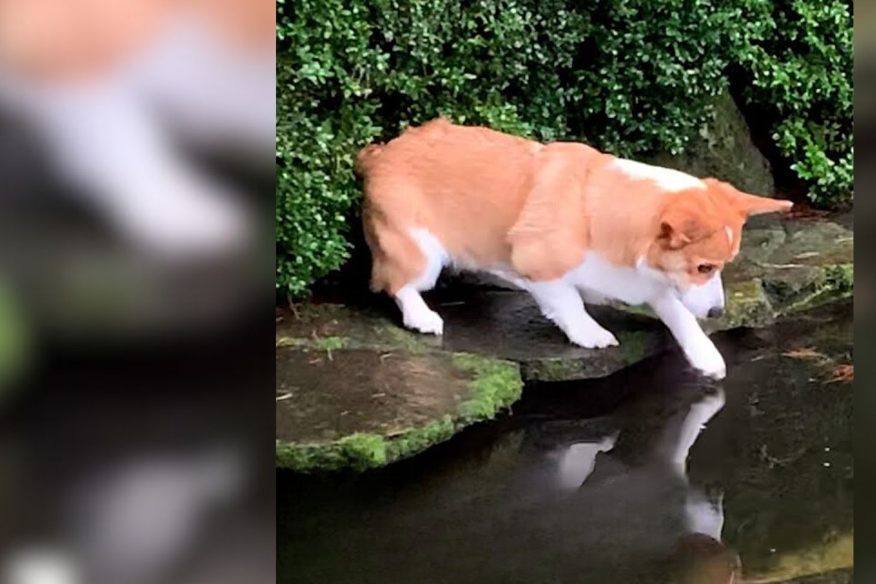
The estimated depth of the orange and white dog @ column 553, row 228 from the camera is 8 feet.
